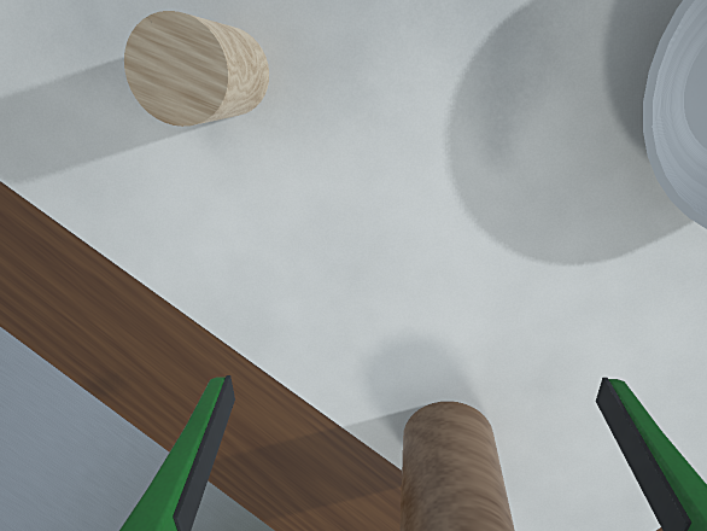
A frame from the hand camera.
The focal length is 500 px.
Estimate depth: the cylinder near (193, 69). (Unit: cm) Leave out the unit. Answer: 16.1
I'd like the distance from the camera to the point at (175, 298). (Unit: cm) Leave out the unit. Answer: 24.7
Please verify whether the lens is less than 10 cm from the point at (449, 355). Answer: No
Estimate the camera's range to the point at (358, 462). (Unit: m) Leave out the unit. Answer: 0.271
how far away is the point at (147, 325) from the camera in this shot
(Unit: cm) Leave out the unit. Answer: 25.5
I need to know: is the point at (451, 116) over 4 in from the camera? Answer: Yes
